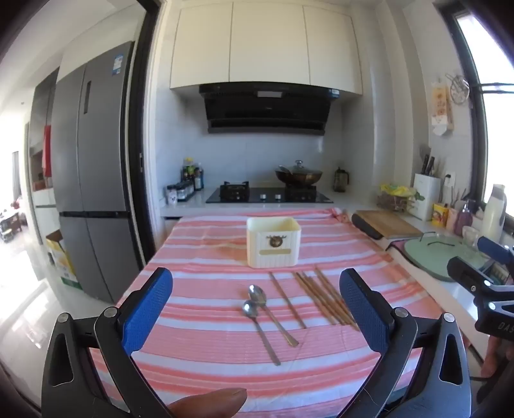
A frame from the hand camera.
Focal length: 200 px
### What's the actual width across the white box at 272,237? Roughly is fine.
16 centimetres

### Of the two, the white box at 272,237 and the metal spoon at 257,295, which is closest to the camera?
The metal spoon

